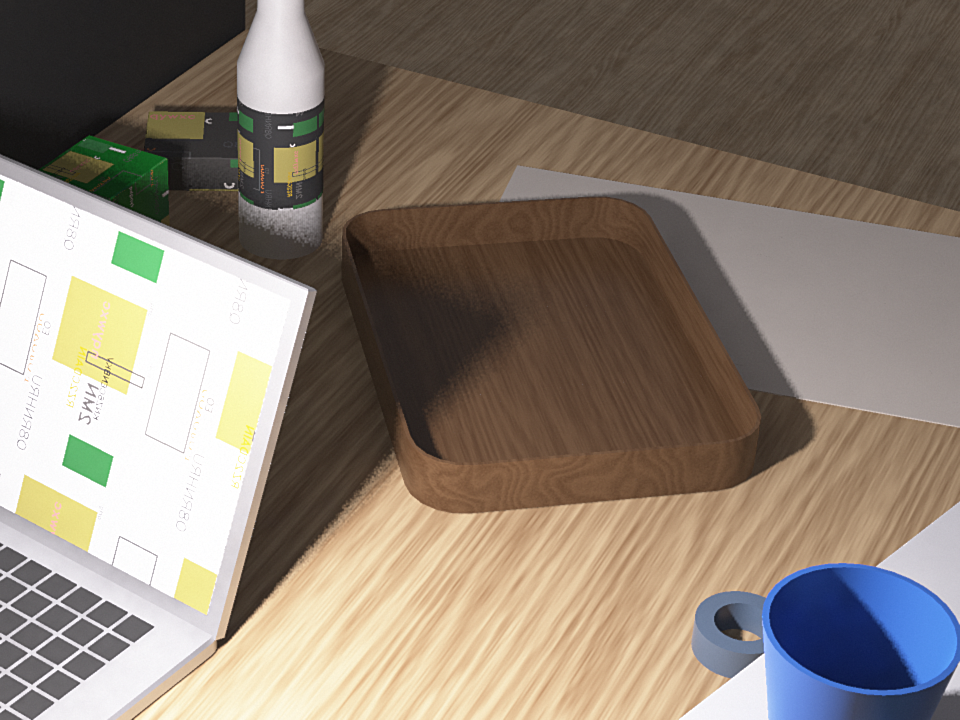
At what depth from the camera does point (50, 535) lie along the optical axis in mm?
1190

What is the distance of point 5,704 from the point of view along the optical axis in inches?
42.64

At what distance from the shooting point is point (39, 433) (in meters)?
1.188

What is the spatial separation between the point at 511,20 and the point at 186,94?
8.166 ft

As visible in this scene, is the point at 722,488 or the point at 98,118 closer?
the point at 722,488

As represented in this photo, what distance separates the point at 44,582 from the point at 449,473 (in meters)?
0.242

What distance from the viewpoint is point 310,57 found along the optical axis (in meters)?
1.423

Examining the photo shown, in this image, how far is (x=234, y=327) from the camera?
3.653ft

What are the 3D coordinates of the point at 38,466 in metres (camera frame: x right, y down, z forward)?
(-0.250, 0.060, 1.190)

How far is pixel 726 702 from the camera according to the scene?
3.283 ft

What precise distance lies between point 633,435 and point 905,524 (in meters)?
0.178

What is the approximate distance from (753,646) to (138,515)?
0.344 m

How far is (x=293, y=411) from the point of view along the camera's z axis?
1.337 meters

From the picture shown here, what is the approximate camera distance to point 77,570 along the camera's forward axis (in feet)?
3.857

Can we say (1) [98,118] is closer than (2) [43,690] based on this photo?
No

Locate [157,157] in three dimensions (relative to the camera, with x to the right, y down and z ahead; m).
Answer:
(-0.216, -0.136, 1.411)

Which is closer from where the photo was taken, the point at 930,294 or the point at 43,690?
the point at 43,690
